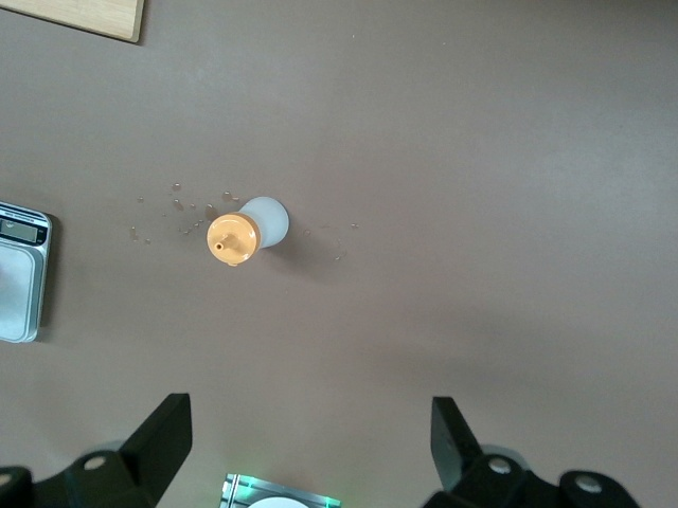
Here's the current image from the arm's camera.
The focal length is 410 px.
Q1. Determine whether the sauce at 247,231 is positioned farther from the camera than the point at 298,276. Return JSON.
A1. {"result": false}

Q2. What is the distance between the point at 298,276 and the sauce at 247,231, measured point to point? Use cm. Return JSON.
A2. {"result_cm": 18.8}

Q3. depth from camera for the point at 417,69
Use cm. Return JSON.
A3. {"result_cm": 54.4}

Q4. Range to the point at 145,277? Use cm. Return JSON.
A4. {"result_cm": 61.2}

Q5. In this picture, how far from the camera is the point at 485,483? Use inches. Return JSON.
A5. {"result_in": 3.8}

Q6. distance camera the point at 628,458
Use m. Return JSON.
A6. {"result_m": 0.644}

